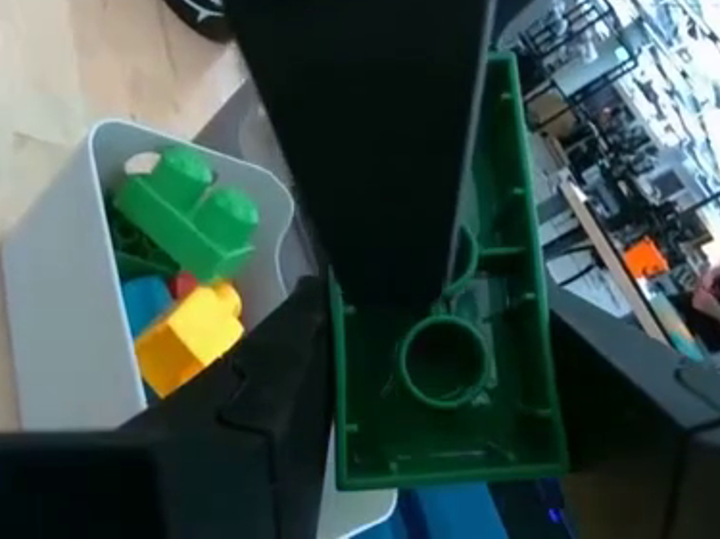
I need the width of the green block at x=196, y=215. A rough figure will do.
4 centimeters

The green block at x=196, y=215 — real length? A rough figure will do.
6 centimeters

Need depth of the yellow block at x=183, y=340 from the camera. A rough figure will do.
26 centimeters

